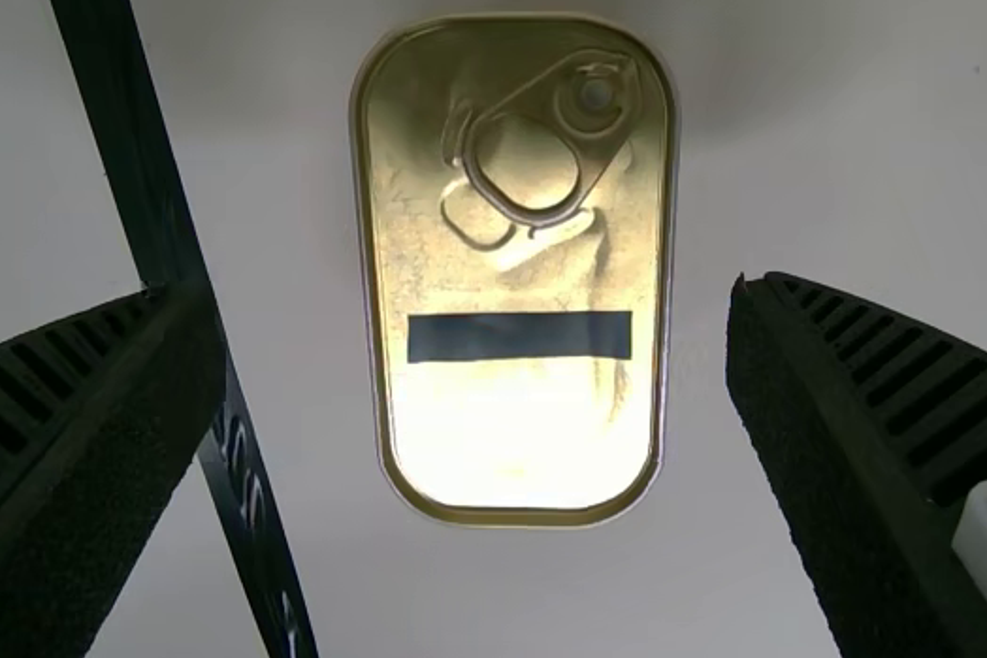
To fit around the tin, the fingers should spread 5.8 cm.
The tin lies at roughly 14.8 cm from the camera.
